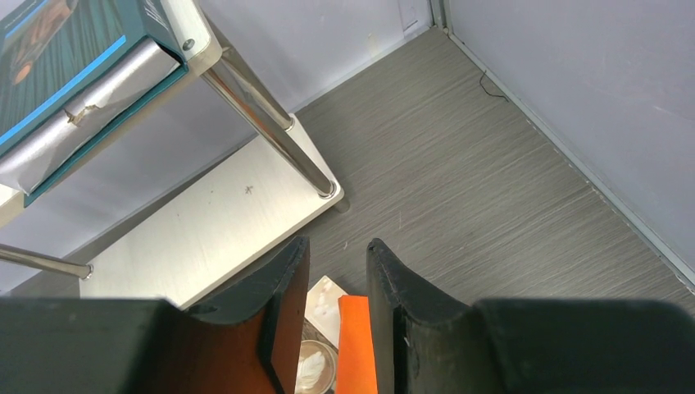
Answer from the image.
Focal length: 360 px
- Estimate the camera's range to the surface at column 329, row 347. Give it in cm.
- About 42.7 cm from the camera.
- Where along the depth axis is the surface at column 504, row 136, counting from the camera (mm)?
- Around 527 mm.
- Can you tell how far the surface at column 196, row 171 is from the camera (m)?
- It's 0.754 m away.
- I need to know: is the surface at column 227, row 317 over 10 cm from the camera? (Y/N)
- N.
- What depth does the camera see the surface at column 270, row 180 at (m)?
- 0.571 m or so.
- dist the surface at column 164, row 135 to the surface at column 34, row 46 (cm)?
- They're about 36.8 cm apart.
